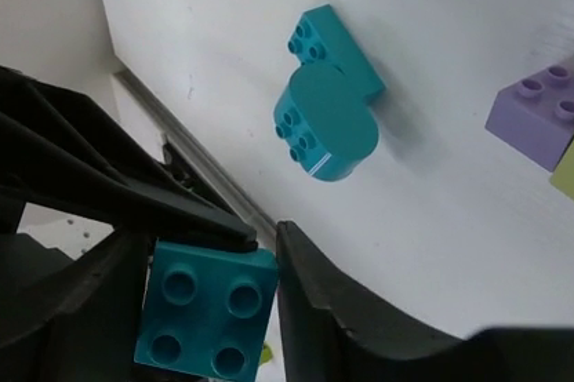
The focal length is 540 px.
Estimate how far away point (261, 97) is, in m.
0.454
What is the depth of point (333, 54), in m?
0.313
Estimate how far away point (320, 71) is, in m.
0.307
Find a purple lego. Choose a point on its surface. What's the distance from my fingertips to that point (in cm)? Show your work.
Where the fingertips would meet: at (210, 230), depth ≈ 14.9 cm
Purple lego: at (537, 115), depth ≈ 19.6 cm
Forward = object depth - fingertip depth = 19.6 - 14.9 = 4.7 cm
Right of the fingertips ≈ 11.8 cm
Down from the fingertips ≈ -3.6 cm
Total distance = sqrt(forward^2 + right^2 + down^2) = sqrt(4.7^2 + 11.8^2 + (-3.6)^2) = 13.2 cm
